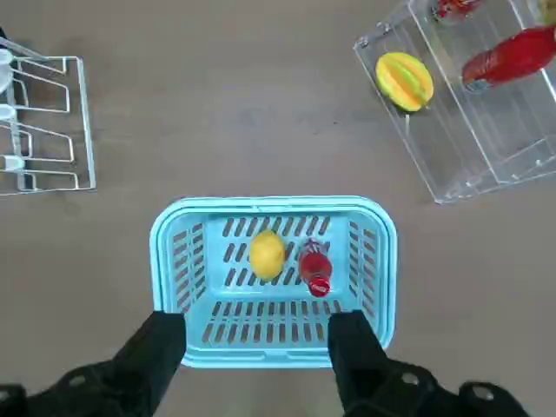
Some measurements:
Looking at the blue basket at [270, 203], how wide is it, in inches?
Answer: 9.1 inches.
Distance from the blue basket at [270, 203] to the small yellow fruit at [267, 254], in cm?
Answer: 15.4 centimetres.
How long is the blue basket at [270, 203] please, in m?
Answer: 0.324 metres.
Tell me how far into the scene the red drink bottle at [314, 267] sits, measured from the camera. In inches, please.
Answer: 18.6 inches.
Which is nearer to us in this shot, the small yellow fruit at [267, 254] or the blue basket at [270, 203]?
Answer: The blue basket.
